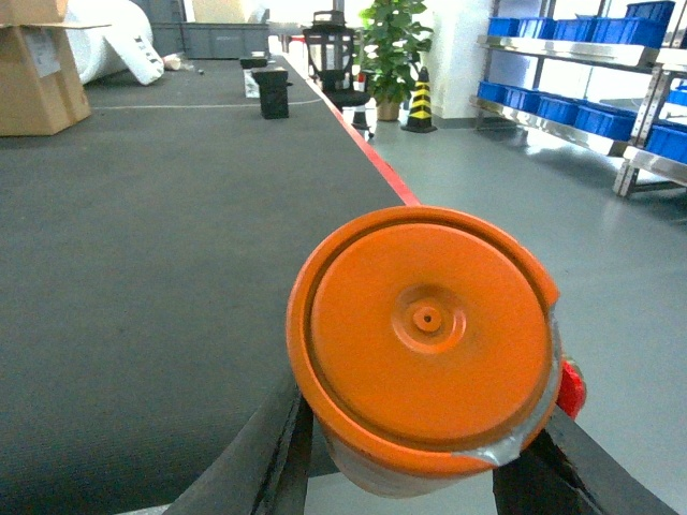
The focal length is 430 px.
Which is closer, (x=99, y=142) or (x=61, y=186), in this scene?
(x=61, y=186)

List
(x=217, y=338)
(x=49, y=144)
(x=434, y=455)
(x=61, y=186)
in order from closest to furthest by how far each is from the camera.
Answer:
(x=434, y=455) → (x=217, y=338) → (x=61, y=186) → (x=49, y=144)

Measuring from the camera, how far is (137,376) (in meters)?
0.40

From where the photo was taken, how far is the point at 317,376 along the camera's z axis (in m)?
0.07

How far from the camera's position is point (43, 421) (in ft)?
1.17

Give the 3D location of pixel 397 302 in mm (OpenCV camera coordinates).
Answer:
(7, 5, 67)

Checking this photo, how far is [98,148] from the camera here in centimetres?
102.4

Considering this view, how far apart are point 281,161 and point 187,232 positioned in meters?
0.37

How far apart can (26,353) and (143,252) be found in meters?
0.21

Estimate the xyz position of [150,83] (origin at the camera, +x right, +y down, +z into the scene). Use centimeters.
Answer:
(-88.4, -82.0, 189.7)

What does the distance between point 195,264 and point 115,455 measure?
27.8 centimetres

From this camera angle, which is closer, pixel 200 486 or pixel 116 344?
pixel 200 486

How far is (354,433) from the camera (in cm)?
6.5

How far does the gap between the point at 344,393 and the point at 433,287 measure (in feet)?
0.07

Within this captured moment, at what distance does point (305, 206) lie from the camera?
2.477ft

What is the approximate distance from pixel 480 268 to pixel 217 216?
69.5 cm

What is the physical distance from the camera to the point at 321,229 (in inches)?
26.60

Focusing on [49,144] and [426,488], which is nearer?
[426,488]

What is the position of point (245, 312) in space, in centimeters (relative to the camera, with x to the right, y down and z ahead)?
(-11.8, 5.0, 48.4)

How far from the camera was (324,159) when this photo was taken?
3.223ft

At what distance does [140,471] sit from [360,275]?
36.0cm

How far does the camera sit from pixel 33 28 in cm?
104.9

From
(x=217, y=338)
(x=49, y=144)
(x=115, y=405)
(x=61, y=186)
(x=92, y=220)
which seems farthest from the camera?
(x=49, y=144)
